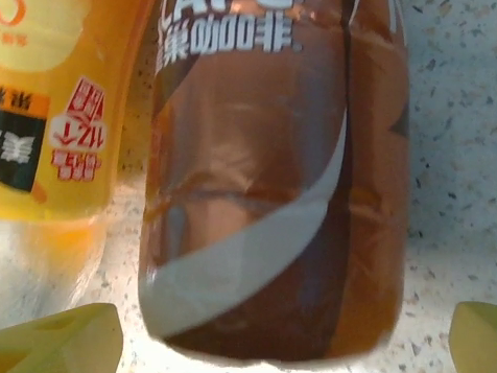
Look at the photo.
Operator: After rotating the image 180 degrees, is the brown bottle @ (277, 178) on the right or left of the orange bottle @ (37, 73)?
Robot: Left
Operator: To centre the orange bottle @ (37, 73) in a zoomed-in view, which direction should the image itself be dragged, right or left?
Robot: Right
